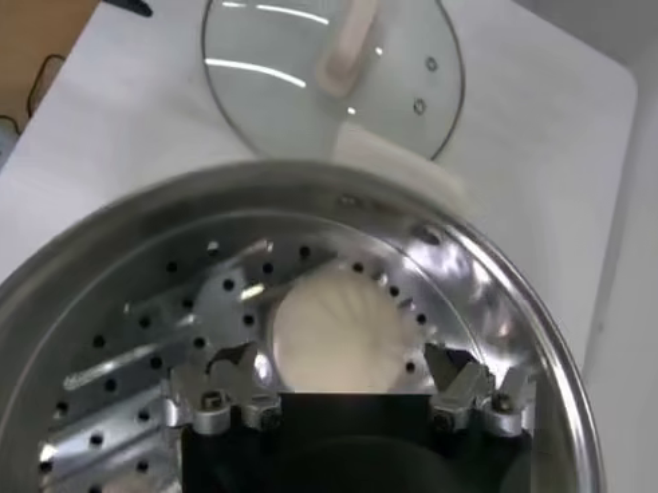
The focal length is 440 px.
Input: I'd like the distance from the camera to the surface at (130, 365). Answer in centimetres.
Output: about 23.1 centimeters
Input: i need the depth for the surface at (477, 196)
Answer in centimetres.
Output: about 47.4 centimeters
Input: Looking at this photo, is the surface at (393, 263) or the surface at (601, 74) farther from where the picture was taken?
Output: the surface at (601, 74)
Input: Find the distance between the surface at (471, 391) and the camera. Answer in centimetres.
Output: about 16.3 centimeters
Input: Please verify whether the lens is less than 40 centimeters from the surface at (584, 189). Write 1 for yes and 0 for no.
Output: 0
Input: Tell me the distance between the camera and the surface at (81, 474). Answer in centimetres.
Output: about 21.6 centimeters
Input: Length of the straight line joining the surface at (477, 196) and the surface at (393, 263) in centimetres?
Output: about 26.0 centimeters
